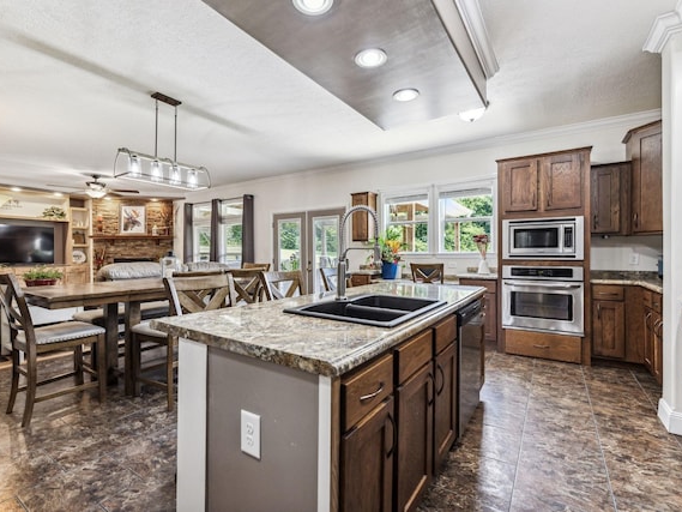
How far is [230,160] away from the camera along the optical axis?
224 inches

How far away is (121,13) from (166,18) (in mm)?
253

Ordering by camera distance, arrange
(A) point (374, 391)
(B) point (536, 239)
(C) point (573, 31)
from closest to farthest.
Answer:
(A) point (374, 391) < (C) point (573, 31) < (B) point (536, 239)

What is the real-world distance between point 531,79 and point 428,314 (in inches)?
106

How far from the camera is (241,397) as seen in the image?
1137mm

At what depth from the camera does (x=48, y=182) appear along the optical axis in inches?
279

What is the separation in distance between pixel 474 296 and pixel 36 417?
306cm

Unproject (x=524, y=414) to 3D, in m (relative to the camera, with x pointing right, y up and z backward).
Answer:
(1.30, -1.12, -2.53)

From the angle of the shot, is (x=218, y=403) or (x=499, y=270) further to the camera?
(x=499, y=270)

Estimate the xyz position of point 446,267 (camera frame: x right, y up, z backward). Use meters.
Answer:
(1.52, -0.17, -5.14)

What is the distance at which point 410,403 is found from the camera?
1.38m

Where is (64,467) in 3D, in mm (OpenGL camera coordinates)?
(-1472, -1121, -1836)

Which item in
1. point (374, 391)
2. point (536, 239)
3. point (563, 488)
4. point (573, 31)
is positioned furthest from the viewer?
point (536, 239)

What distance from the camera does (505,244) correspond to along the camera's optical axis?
3.96 meters

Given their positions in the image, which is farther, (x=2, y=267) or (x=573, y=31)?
(x=2, y=267)

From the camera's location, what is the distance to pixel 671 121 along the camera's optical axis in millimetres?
2326

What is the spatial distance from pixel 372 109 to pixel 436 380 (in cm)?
196

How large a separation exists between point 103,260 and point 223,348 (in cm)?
922

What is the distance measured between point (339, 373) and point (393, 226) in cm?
491

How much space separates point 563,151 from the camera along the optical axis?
12.0 ft

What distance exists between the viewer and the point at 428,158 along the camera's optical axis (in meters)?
5.33

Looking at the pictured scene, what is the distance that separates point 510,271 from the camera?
12.8 feet

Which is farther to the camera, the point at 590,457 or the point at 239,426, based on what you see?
the point at 590,457
